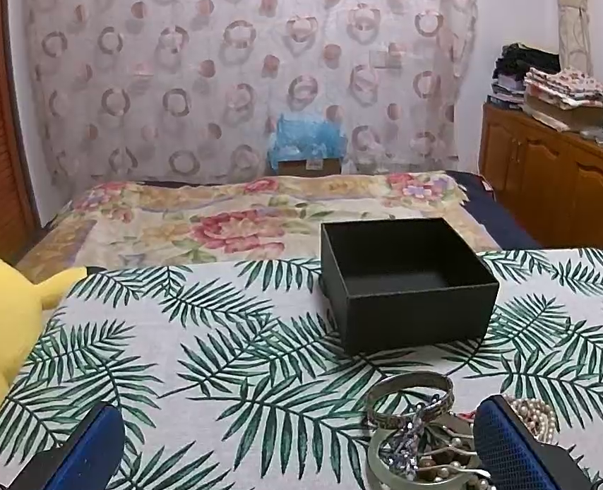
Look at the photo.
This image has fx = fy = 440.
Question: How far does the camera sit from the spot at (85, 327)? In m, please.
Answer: About 0.371 m from the camera.

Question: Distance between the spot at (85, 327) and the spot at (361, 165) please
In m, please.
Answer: ~2.022 m

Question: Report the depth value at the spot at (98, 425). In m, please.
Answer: Looks like 0.091 m.

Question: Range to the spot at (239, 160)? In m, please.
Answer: 2.205 m.

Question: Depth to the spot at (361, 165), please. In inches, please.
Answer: Somewhere near 89.0 in.

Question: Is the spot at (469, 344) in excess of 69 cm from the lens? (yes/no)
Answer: No.

